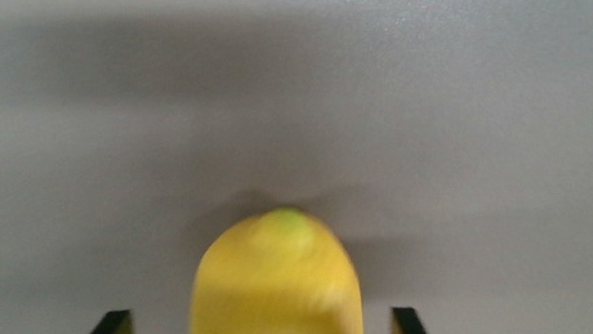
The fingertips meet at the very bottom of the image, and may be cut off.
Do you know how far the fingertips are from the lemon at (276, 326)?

1.0 cm.

